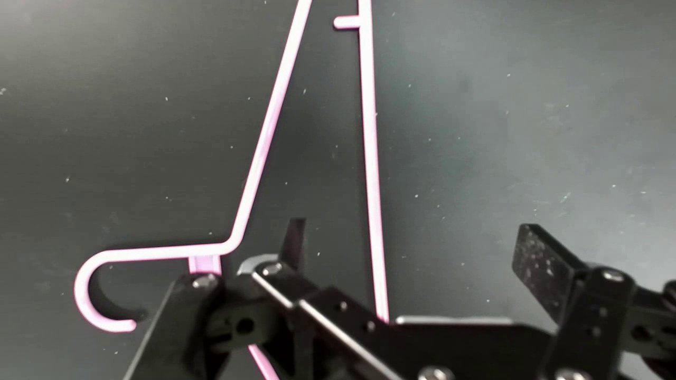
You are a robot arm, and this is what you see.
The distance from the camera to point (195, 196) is 9.6 in.
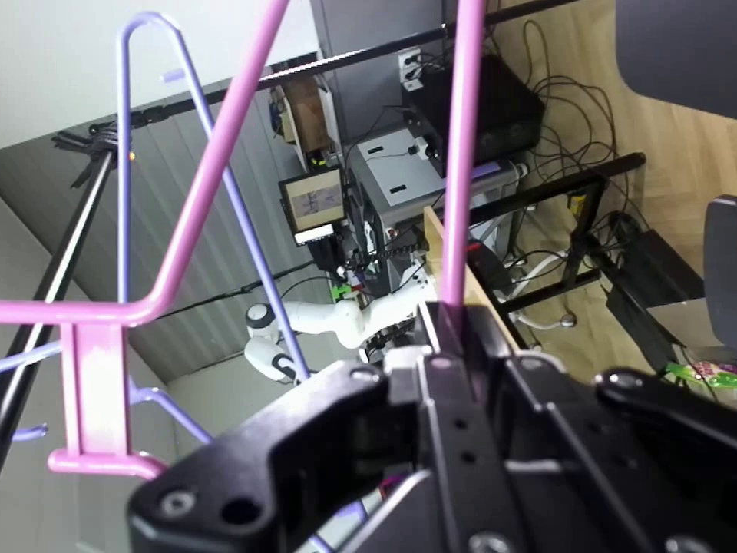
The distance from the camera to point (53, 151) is 130.9 in.
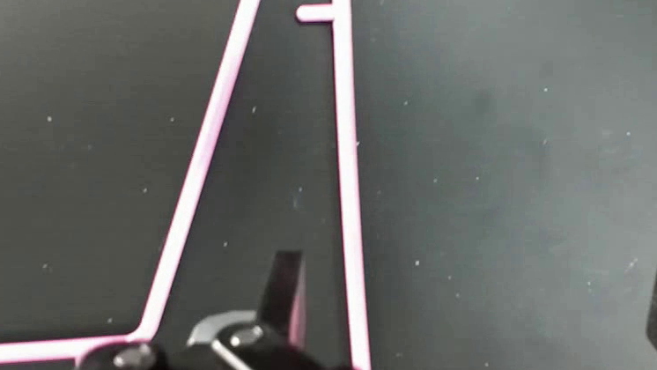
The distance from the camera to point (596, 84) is 10.4 in.
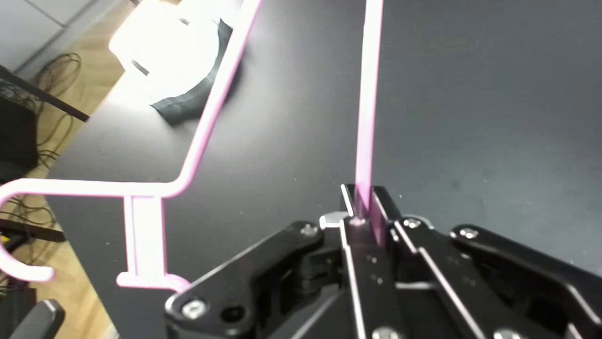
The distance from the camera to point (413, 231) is 4.9 in.
